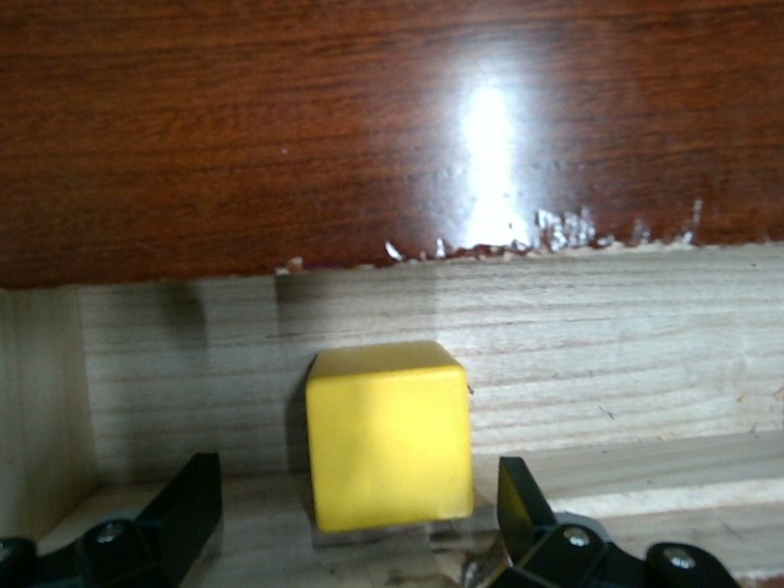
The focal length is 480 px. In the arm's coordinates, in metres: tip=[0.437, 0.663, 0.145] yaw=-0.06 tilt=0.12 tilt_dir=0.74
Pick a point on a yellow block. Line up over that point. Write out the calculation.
Yellow block: at (388, 431)
Spot straight below the gripper: (363, 468)
Offset right in the picture ≈ 0.008 m
Offset up in the picture ≈ 0.018 m
Picture right, in the arm's axes = (cos(yaw), sin(yaw)) = (cos(-0.06), sin(-0.06)) = (0.998, -0.060)
Picture up, in the arm's axes = (-sin(yaw), cos(yaw)) = (0.060, 0.998)
Move = offset right × picture right + offset up × picture up = 0.008 × (0.998, -0.060) + 0.018 × (0.060, 0.998) = (0.009, 0.017) m
Goal = tip + move = (0.437, 0.663) + (0.009, 0.017) = (0.446, 0.680) m
Length of the move = √(0.009² + 0.017²) = 0.019 m
Already lined up (within 0.02 m)? 0.019 < 0.02, so yes
